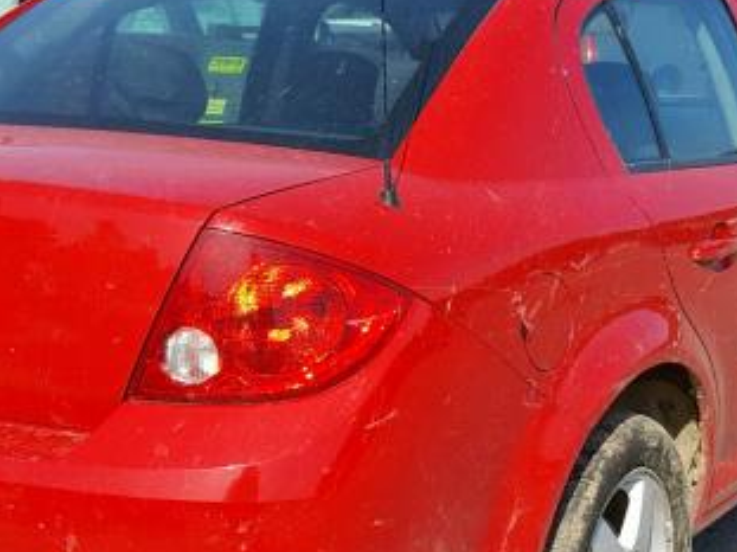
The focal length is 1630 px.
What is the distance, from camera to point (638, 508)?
3239 mm

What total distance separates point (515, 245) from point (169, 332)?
2.15 feet

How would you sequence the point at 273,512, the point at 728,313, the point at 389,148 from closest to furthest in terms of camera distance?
the point at 273,512
the point at 389,148
the point at 728,313

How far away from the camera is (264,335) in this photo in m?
2.52

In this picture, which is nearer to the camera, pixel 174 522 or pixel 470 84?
pixel 174 522

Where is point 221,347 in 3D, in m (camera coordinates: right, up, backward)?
(-0.23, -0.11, -2.53)

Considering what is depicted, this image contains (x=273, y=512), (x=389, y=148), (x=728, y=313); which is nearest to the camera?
(x=273, y=512)

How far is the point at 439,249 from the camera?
2692 millimetres

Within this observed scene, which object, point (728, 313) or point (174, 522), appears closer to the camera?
point (174, 522)

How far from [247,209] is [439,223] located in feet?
1.16

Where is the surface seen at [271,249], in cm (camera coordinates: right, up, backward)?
(-15, 4, -254)

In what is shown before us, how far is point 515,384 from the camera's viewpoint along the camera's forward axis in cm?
278

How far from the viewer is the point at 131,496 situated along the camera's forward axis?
8.14 feet

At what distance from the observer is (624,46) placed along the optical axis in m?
3.54

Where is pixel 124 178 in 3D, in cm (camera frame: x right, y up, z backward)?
(-40, 16, -270)

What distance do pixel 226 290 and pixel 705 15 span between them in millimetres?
1911

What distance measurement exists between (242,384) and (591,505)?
80cm

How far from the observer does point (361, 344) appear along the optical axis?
2.53 metres

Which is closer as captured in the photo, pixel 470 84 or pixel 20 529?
pixel 20 529

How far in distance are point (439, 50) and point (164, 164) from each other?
25.6 inches

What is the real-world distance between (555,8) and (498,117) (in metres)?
0.41

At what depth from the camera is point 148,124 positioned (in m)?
3.16

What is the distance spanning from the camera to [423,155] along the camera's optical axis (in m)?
2.90
